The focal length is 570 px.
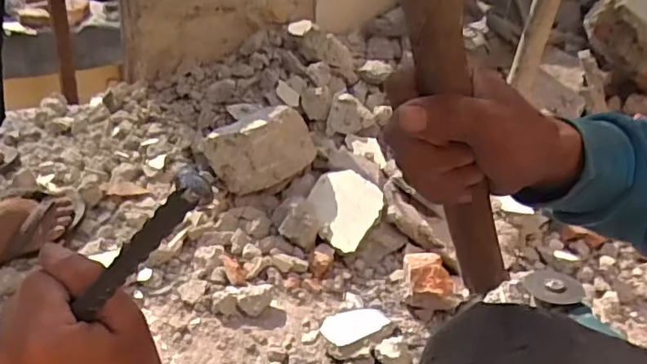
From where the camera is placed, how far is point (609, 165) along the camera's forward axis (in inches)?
14.15

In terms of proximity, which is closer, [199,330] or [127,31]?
[199,330]

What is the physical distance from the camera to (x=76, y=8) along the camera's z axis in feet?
7.024

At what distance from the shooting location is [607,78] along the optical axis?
4.339 ft

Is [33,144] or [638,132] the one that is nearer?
[638,132]

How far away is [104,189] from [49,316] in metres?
0.813

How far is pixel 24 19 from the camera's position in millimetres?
2032

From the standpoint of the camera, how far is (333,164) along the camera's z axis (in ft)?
3.637

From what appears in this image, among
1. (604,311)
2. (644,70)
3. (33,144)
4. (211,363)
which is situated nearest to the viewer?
(211,363)

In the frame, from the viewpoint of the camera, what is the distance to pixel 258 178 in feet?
3.418

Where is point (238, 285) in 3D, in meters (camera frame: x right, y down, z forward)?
(-0.133, 0.161, 0.891)

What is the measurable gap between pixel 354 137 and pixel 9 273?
66.6 cm

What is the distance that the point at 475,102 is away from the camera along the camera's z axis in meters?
0.300

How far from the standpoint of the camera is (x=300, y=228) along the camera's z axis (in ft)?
3.138

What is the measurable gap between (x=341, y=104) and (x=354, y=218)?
31.1 centimetres

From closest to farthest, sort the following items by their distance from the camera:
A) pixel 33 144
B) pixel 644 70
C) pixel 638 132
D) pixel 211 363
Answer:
pixel 638 132, pixel 211 363, pixel 33 144, pixel 644 70

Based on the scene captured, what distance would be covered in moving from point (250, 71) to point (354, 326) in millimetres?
674

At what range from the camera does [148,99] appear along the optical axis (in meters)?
1.220

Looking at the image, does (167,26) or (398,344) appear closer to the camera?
(398,344)

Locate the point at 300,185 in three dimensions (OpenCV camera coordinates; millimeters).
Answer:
(-44, 7, 1092)

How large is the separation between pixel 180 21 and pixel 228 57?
0.133 meters

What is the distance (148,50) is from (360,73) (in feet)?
1.604

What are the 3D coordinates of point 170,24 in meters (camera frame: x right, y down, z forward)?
(-0.344, -0.355, 1.285)
